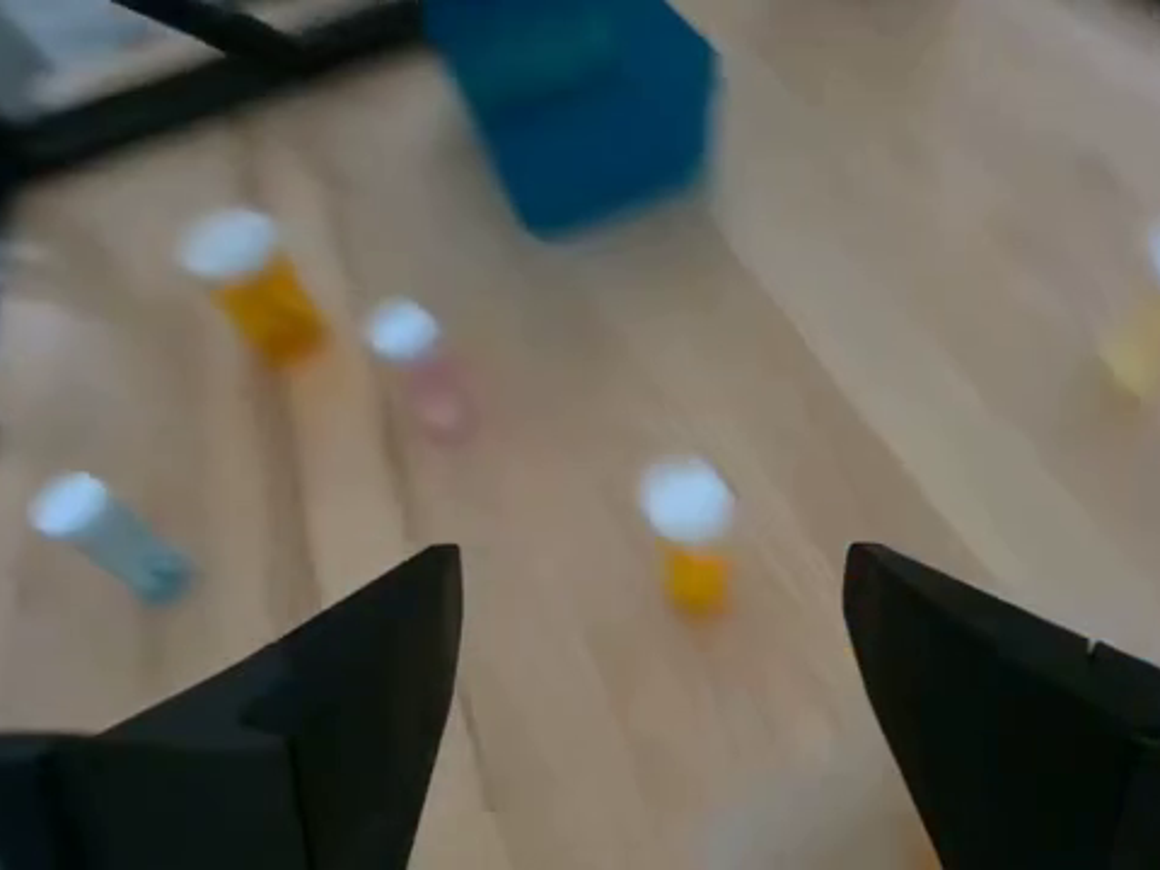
How wide is the round white cap at (404, 327), so I know how far to open the claw? No need to be exact.
About 3 cm across.
